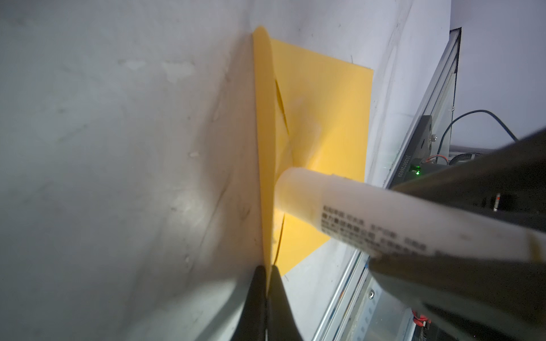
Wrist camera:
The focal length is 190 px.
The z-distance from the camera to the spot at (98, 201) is 5.0 cm.
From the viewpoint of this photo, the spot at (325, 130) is 11.4 cm away.
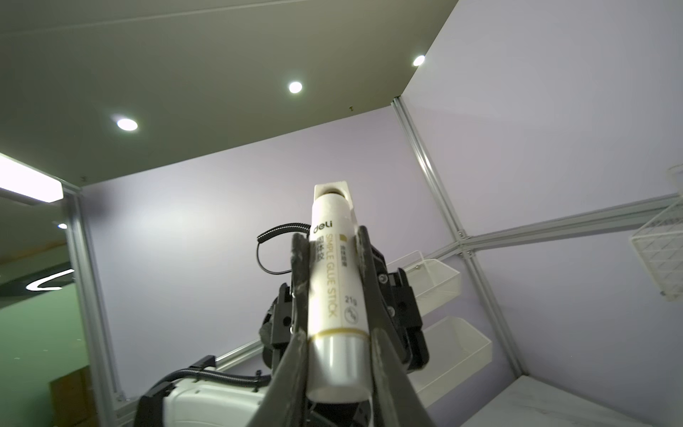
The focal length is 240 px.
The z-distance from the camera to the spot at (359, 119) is 89.8 cm.
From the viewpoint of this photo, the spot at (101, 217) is 66.8 cm away.
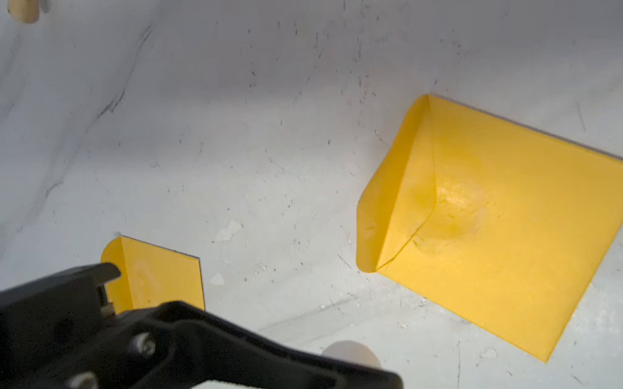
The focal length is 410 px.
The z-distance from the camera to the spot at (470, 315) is 23.6 cm.
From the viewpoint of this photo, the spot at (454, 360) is 24.9 cm away.
